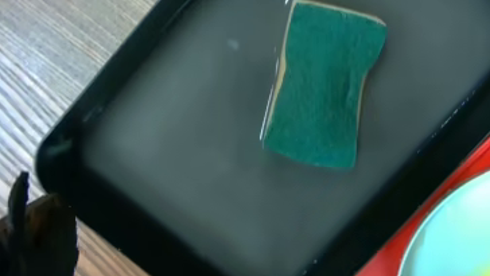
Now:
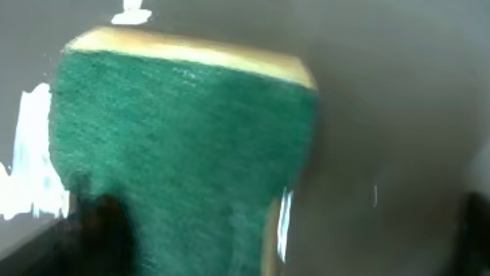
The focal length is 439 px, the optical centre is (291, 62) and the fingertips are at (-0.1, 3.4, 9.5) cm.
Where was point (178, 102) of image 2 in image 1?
[335, 25]
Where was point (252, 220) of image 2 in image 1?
[357, 77]
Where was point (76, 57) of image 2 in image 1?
[302, 4]
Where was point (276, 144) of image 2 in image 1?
[370, 44]
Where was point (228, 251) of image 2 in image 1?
[346, 89]
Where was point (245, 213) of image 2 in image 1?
[354, 74]
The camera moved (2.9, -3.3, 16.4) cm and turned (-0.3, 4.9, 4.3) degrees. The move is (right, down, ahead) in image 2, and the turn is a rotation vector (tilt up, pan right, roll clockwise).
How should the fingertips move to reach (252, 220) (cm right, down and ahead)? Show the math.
In image 1: (357, 77)
Lens distortion: small
Corrected for the turn = (357, 77) rotated by (0.3, -4.9, -4.3) degrees = (320, 71)
Shift in y = 71 - 220 = -149 px
Pixels from centre = 71 - 62 = 9 px
Depth = (focal length * move down - pixels from centre * move ahead) / shift = (439 * (-3.3) - 9 * 16.4) / (-149) = (-1448.7 - 147.6) / (-149) = -1596.3 / (-149) = 10.7 cm
Right of the camera = (x - centre x) * depth / focal length = (252 - 291) * 10.7 / 439 = -1.0 cm
Down from the camera = (y - centre y) * depth / focal length = (220 - 62) * 10.7 / 439 = 3.9 cm
Offset = (right, down, depth) - fingertips = (-1.0, 3.9, 10.7) - (-0.1, 3.4, 9.5) = (-0.9, 0.5, 1.2) cm
Between the fingers? maybe
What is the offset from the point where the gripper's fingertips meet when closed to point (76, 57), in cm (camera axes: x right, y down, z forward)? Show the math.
In image 1: (302, 4)
Lens distortion: small
Corrected for the turn = (302, 4) rotated by (0.3, -4.9, -4.3) degrees = (260, 2)
Shift in x = 260 - 76 = 184 px
Pixels from centre = 260 - 291 = -31 px
Depth = (focal length * move right - pixels from centre * move ahead) / shift = (439 * 2.9 - (-31) * 16.4) / 184 = (1273.1 - (-508.4)) / 184 = 1781.5 / 184 = 9.7 cm
Right of the camera = (x - centre x) * depth / focal length = (76 - 291) * 9.7 / 439 = -4.8 cm
Down from the camera = (y - centre y) * depth / focal length = (57 - 62) * 9.7 / 439 = -0.1 cm
Offset = (right, down, depth) - fingertips = (-4.8, -0.1, 9.7) - (-0.1, 3.4, 9.5) = (-4.7, -3.5, 0.2) cm
Between the fingers? no
